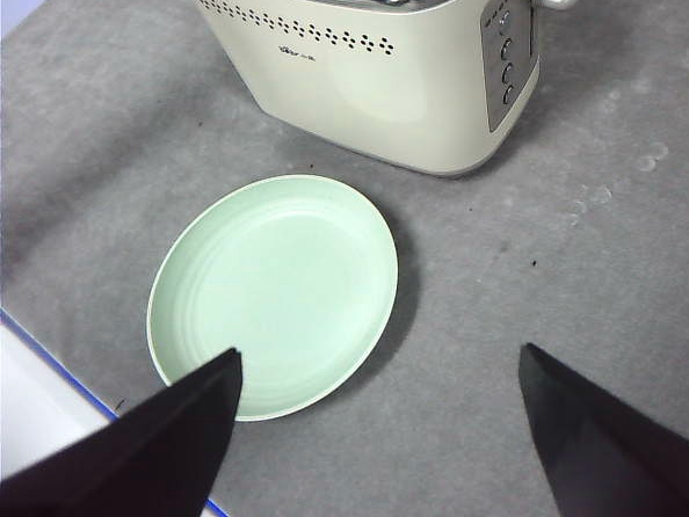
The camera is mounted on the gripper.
The along-axis distance from the fingertips to the plate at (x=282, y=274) works out to 0.28 metres.
To be level with the toaster, the gripper must still advance 0.23 metres.
The horizontal and vertical correction to target the toaster is 0.01 metres to the right and 0.06 metres up.
To grasp the plate, the jaws have to slide left.
